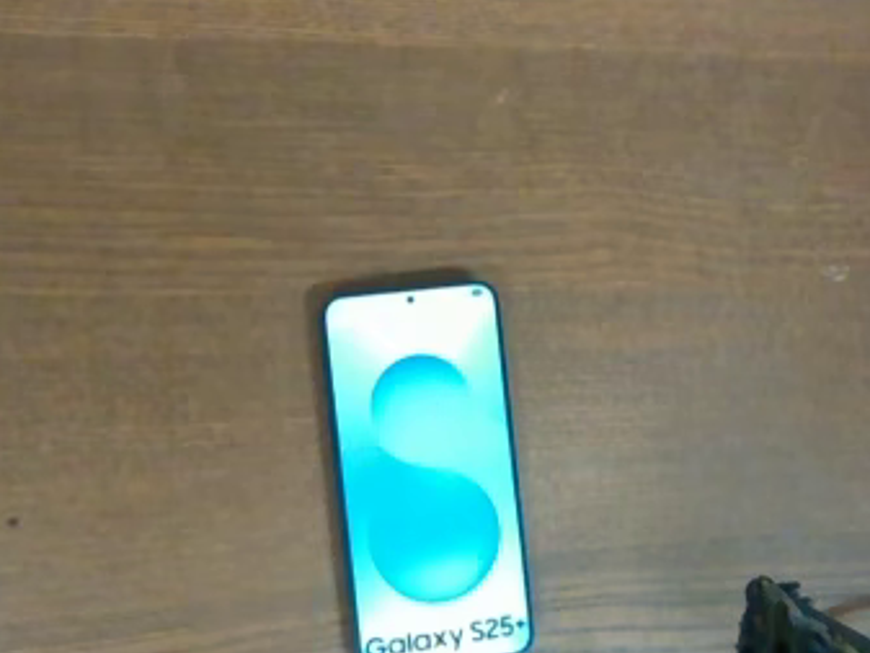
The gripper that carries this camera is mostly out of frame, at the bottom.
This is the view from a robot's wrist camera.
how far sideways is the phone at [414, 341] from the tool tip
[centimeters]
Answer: 2.5 centimeters to the right
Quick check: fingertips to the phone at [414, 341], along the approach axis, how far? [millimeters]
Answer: 240 millimeters
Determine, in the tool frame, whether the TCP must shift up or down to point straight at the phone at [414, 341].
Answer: down
